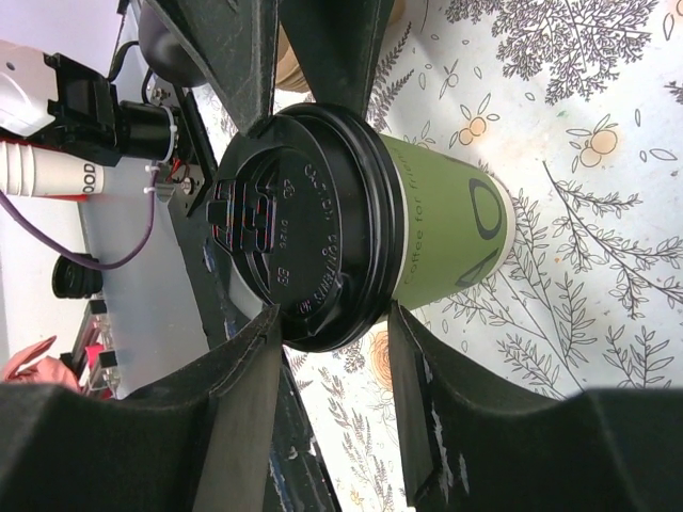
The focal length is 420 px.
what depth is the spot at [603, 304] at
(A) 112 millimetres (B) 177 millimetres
(B)
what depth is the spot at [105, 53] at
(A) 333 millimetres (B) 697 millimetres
(B)
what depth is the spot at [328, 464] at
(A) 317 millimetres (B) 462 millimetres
(A)
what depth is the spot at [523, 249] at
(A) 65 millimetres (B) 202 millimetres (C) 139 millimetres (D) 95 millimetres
(B)
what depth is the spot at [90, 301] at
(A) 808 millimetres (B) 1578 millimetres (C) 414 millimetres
(A)
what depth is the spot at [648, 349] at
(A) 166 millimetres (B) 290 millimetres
(A)
